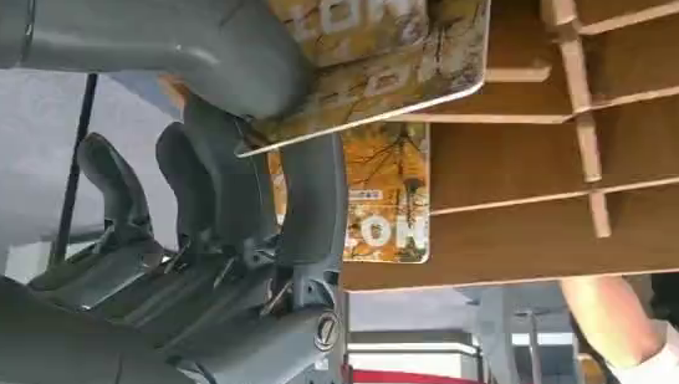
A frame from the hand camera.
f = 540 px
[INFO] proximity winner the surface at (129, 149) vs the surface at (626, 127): The surface at (626, 127)
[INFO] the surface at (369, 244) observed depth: 6.3 inches
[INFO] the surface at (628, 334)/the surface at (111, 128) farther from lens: The surface at (111, 128)
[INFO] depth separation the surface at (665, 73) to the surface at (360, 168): 1.5 inches
